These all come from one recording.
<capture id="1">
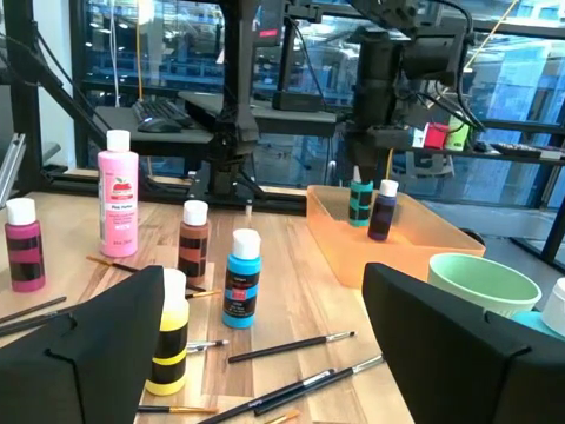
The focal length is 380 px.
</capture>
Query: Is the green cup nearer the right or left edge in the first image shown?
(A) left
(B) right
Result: B
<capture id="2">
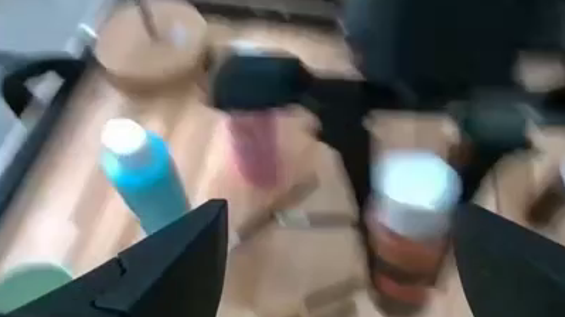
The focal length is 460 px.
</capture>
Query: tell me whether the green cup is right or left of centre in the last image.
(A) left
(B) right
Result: A
